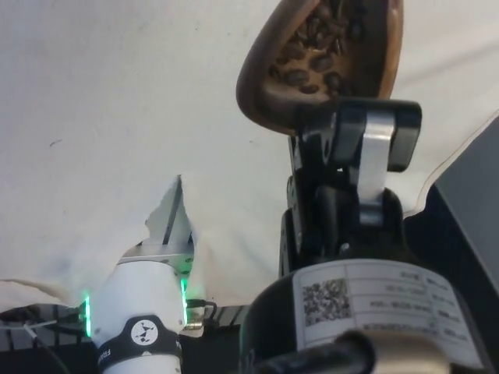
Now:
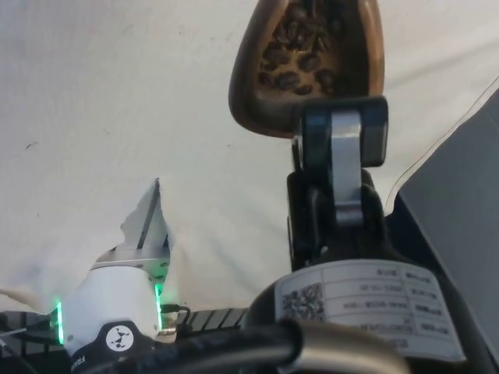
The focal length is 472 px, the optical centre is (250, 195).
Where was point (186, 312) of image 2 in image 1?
[213, 307]
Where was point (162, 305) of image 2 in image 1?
[188, 300]
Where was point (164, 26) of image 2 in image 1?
[180, 23]
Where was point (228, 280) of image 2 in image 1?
[255, 276]
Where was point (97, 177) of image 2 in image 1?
[119, 174]
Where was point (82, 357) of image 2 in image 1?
[108, 350]
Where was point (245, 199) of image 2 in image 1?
[269, 195]
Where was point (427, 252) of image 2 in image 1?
[465, 249]
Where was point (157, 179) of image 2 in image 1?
[179, 176]
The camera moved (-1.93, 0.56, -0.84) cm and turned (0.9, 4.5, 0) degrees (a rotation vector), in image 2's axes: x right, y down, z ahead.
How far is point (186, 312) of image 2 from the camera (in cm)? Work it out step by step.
Same point in image 1: (213, 307)
Lens distortion: small
With the camera's turn undone = (213, 307) rotated by (-0.9, -4.5, 0) degrees = (175, 316)
Shift in x = 175 - 186 = -11 px
Pixels from centre = 175 - 250 = -75 px
Depth = (focal length · move right - pixels from centre · move ahead) / shift = (472 · (-1.93) - (-75) · (-0.84)) / (-11) = (-910.96 - 63) / (-11) = -973.96 / (-11) = 88.5 cm
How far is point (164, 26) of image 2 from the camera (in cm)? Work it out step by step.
Same point in image 1: (180, 23)
Lens distortion: small
With the camera's turn undone = (180, 23) rotated by (-0.9, -4.5, 0) degrees = (142, 29)
Shift in x = 142 - 164 = -22 px
Pixels from centre = 142 - 250 = -108 px
Depth = (focal length · move right - pixels from centre · move ahead) / shift = (472 · (-1.93) - (-108) · (-0.84)) / (-22) = (-910.96 - 90.72) / (-22) = -1001.68 / (-22) = 45.5 cm
